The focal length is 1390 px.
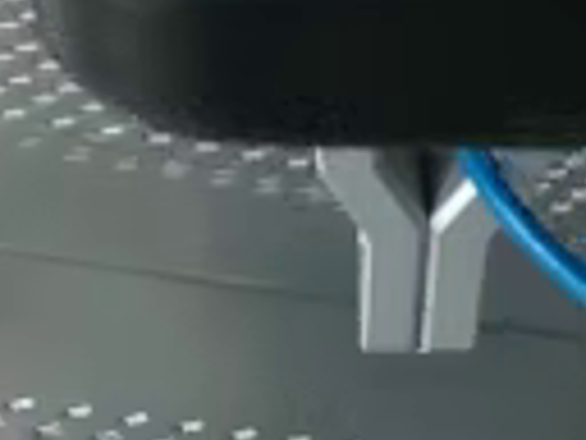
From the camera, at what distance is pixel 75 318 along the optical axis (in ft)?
1.693

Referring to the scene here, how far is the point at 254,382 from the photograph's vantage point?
0.516 m

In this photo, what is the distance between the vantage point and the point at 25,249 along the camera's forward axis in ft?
1.742

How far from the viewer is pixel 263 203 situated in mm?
575

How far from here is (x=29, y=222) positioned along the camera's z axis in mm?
540

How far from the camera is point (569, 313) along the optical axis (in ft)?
1.884

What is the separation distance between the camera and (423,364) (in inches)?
21.24
